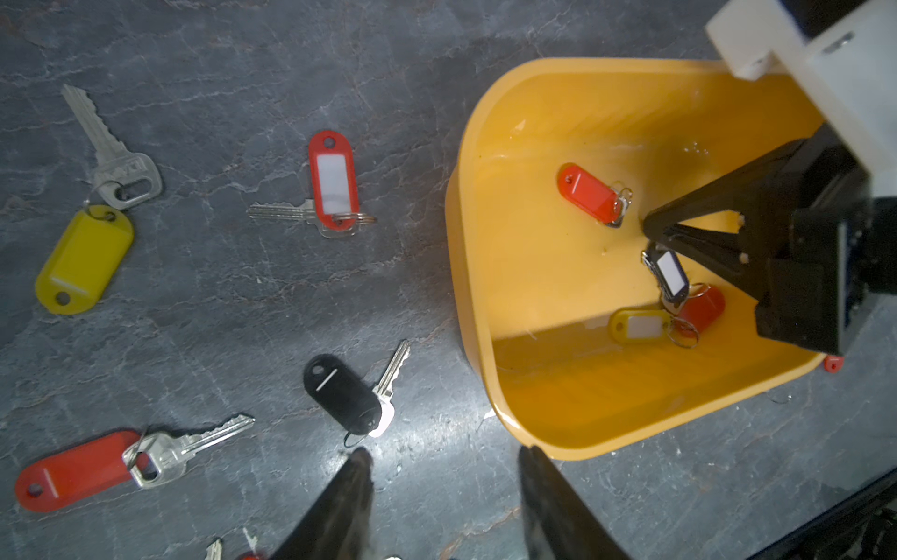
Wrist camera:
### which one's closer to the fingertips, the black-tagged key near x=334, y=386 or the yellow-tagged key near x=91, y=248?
the black-tagged key

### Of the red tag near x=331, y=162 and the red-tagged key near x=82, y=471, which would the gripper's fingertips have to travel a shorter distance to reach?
the red tag

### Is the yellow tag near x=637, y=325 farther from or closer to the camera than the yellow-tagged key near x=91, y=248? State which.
farther

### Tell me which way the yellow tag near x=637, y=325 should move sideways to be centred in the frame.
left

